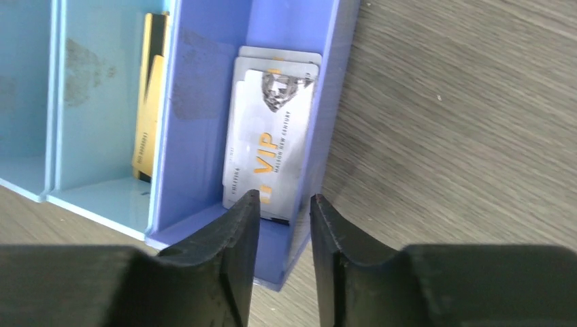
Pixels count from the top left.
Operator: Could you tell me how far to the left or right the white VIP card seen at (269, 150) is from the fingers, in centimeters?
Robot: left: 1.0cm
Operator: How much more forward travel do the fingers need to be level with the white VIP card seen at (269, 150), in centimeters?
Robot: 4.2cm
